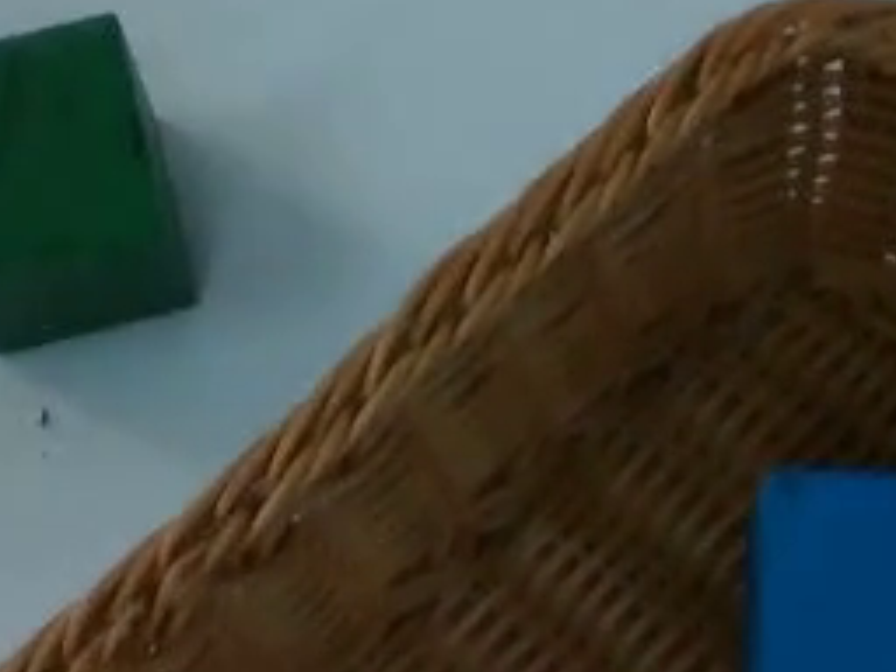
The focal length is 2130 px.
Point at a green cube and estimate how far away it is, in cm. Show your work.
Position in the image: (33, 141)
Opposite edges: (4, 40), (76, 329)
Apparent size = sqrt((76 - 4)^2 + (329 - 40)^2) = 298 px
Real size: about 6.2 cm
Depth = focal length * real size / apparent size = 2130 * 6.2 / 298 = 44.3 cm
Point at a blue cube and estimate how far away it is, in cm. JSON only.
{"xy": [894, 645], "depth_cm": 37.7}
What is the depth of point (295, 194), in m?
0.478
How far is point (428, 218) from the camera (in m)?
0.474
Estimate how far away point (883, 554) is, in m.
0.381
